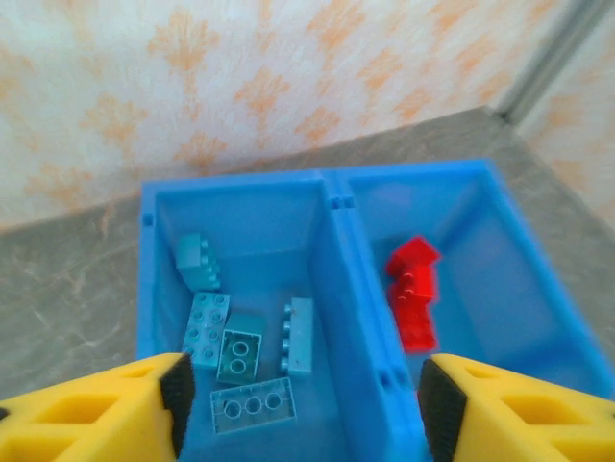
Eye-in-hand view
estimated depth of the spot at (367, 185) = 0.328 meters
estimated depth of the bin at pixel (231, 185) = 0.296 meters
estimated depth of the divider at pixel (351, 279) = 0.266 meters
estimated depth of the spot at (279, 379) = 0.303 meters
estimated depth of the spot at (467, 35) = 0.443 meters
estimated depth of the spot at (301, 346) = 0.313 meters
